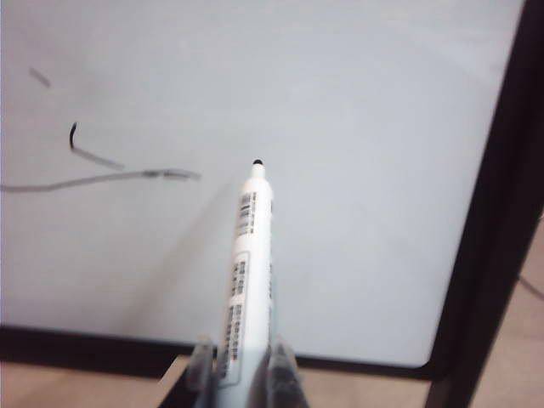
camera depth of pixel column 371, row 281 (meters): 0.29
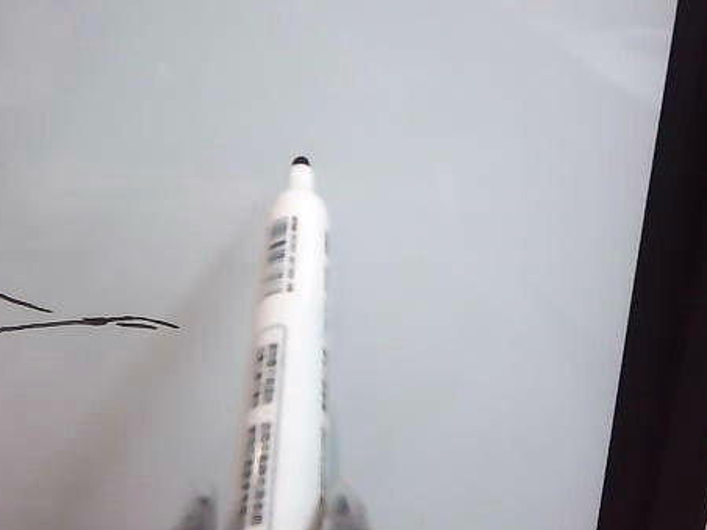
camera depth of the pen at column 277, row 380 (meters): 0.11
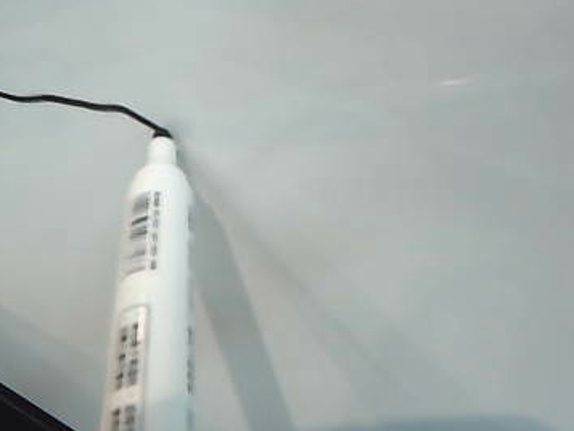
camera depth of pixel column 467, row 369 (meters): 0.17
